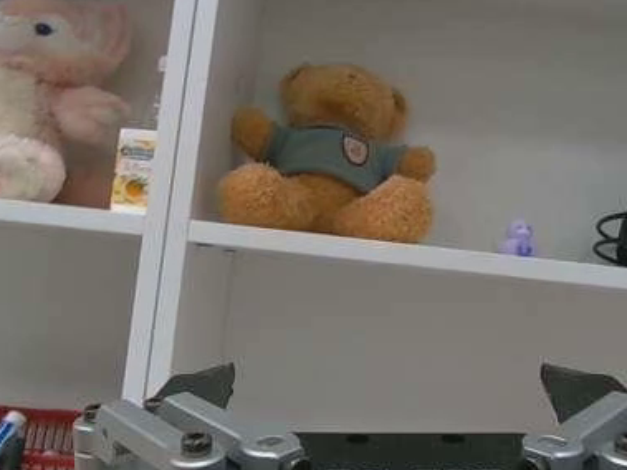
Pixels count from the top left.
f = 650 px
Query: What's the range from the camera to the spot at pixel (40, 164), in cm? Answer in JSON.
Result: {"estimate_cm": 61.2}
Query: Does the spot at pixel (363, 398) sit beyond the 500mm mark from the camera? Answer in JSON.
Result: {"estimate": true}
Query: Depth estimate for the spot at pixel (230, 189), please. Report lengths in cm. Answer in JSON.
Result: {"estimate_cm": 57.9}
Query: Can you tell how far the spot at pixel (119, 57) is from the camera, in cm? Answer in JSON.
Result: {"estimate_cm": 75.8}
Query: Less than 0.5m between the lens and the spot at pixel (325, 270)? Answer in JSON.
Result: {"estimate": false}
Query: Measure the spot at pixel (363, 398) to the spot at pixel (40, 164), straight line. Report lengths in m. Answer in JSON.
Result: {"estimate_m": 0.439}
